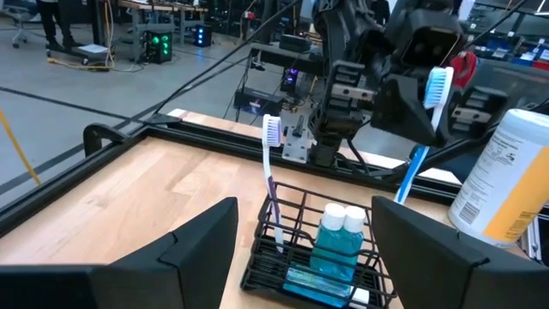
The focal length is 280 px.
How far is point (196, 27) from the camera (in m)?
5.301
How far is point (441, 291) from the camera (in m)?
0.068
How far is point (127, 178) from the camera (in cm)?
43.6
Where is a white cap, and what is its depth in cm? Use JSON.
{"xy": [334, 210], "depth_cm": 29.4}
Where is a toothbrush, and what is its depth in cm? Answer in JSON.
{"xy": [441, 75], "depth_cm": 21.9}
